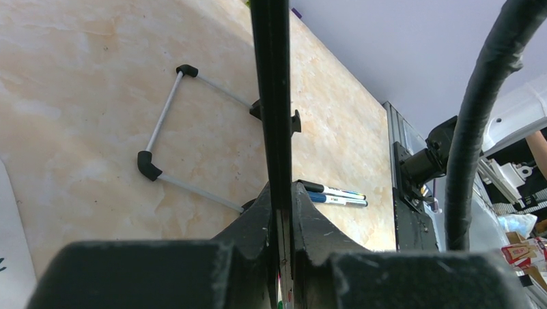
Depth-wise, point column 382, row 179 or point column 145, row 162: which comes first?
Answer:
Point column 145, row 162
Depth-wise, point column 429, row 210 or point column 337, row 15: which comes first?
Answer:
Point column 429, row 210
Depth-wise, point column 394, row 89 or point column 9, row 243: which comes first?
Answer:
Point column 9, row 243
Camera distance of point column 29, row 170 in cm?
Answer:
18.8 centimetres
